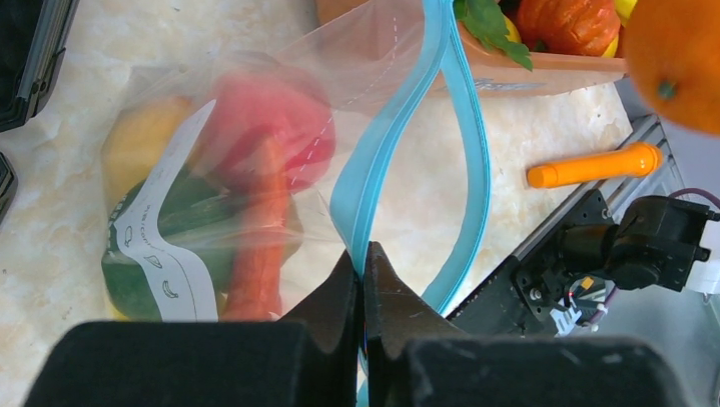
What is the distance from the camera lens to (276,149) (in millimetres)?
217

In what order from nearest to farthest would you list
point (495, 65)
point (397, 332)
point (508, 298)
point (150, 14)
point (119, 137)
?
1. point (397, 332)
2. point (495, 65)
3. point (119, 137)
4. point (150, 14)
5. point (508, 298)

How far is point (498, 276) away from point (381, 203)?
0.17 meters

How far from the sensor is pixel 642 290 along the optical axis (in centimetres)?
61.7

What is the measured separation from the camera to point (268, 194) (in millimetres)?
217

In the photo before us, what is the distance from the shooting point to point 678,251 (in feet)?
1.28

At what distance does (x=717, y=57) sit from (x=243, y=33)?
1.067ft

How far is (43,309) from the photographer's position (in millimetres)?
281

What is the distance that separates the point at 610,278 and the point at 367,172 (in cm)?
43.7

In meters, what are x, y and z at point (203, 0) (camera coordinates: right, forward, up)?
(-0.126, 0.344, 0.164)

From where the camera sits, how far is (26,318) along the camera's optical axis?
0.908ft

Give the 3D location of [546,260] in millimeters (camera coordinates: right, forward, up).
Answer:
(219, 507, -67)

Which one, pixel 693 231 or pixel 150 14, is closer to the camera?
pixel 150 14

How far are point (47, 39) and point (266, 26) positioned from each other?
18.6 cm

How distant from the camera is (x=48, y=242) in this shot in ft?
0.93

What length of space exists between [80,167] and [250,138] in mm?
158

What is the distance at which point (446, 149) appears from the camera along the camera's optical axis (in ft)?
1.50

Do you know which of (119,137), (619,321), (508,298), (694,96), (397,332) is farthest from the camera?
(619,321)

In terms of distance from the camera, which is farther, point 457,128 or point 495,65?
point 457,128

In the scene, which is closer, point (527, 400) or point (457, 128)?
point (527, 400)

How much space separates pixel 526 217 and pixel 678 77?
39.5 cm

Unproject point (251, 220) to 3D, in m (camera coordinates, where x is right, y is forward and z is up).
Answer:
(-0.053, 0.214, -0.008)

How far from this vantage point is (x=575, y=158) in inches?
21.05
